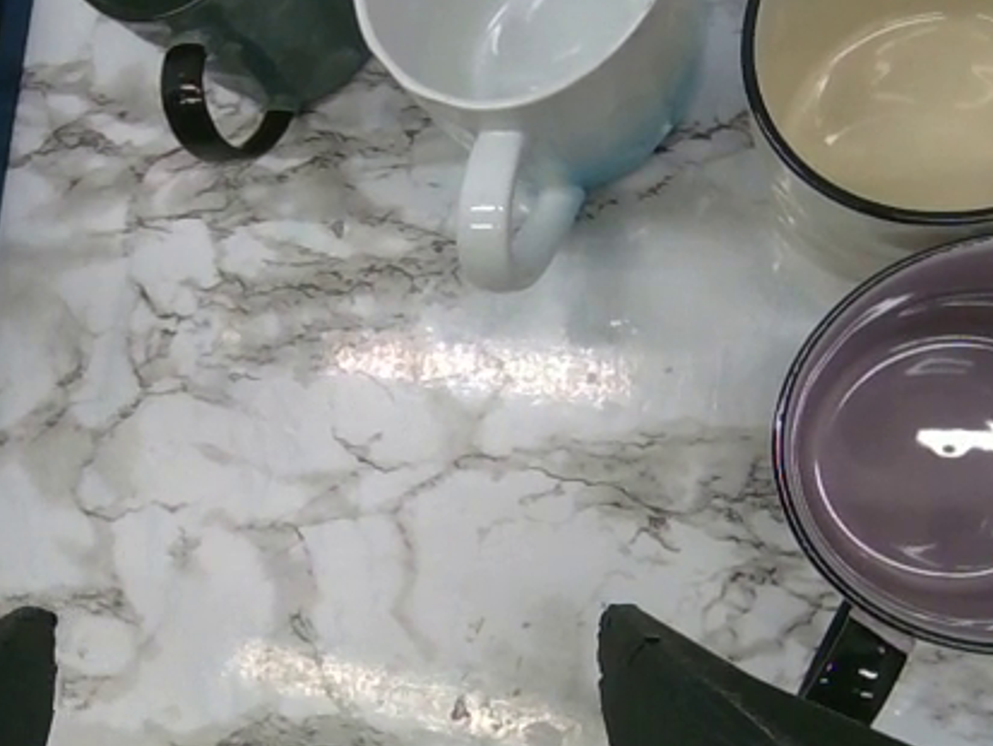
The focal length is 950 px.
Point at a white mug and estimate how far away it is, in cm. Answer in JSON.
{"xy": [544, 39], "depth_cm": 32.2}
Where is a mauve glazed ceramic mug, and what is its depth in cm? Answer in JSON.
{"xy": [950, 407], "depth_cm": 27.1}
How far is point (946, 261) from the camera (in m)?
0.201
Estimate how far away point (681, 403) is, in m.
0.305
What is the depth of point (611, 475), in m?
0.315
